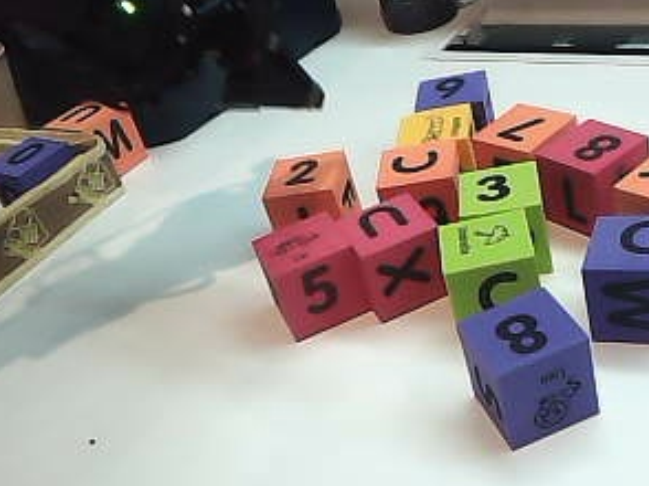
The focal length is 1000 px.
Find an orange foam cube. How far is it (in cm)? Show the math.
Position in the image: (422, 171)
Opposite edges: (378, 182), (455, 182)
Size in the image = 455 − 378 = 77 px
Physical size ≈ 5.0 cm
Depth = focal length × physical size / size in the image = 1000 × 5.0 / 77 = 64.9 cm
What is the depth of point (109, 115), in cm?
83.3
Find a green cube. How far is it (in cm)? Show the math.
Position in the image: (486, 252)
Opposite edges: (443, 273), (533, 251)
Size in the image = √((533 − 443)² + (273 − 251)²) = 93 px
Physical size ≈ 5.1 cm
Depth = focal length × physical size / size in the image = 1000 × 5.1 / 93 = 54.8 cm
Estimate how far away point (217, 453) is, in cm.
54.7
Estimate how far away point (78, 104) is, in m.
0.88
